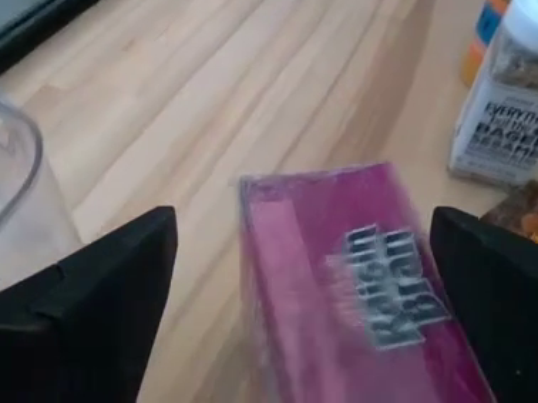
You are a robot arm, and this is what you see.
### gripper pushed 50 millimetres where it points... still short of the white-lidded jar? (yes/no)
yes

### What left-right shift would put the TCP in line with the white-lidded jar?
109 millimetres right

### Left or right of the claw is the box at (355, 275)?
right

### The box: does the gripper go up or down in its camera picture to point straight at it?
down

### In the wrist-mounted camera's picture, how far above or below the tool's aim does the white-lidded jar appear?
17 millimetres up

